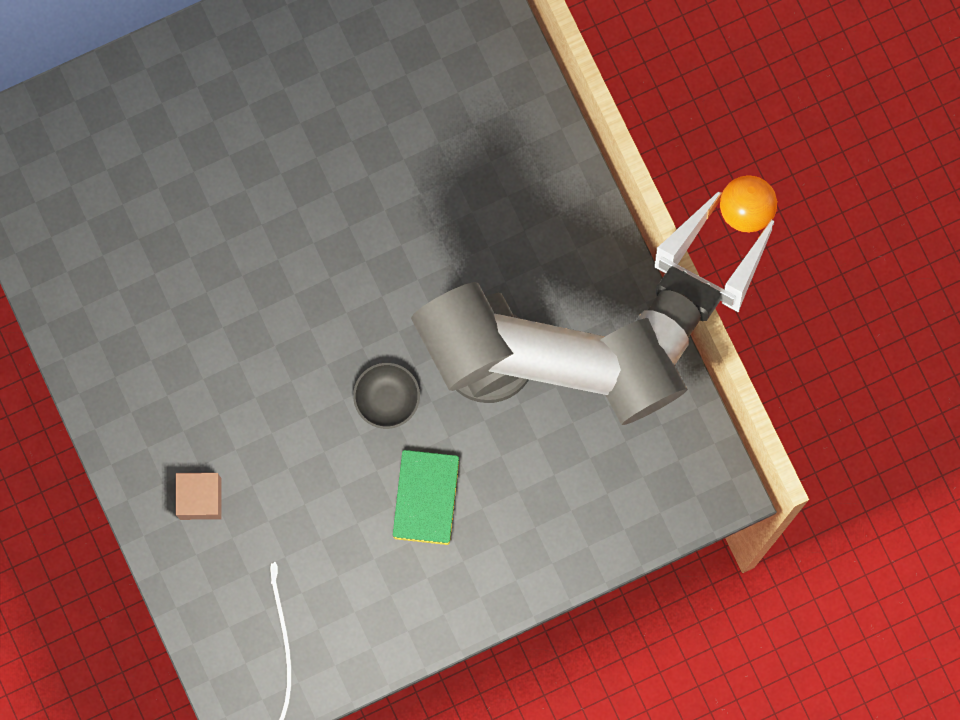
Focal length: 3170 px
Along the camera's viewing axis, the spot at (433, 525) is 4.03 m out.
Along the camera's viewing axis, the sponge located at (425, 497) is 4.03 m out.
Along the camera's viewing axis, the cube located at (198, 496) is 4.01 m out.
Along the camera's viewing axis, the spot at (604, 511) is 4.06 m out.
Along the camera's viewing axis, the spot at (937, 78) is 4.93 m out.
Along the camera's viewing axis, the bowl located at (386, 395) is 4.08 m out.
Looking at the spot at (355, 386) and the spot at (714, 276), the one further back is the spot at (714, 276).
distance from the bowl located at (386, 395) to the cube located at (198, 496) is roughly 0.28 m
